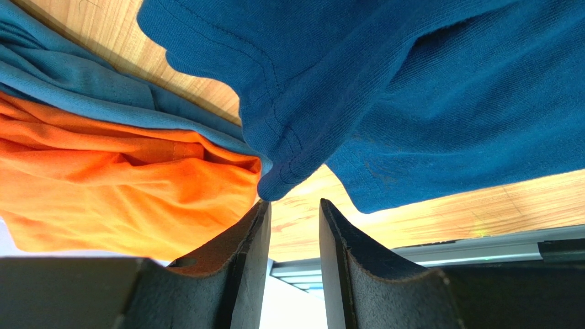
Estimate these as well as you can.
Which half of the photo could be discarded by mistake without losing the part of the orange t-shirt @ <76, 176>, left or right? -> right
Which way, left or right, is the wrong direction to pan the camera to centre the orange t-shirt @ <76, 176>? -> right
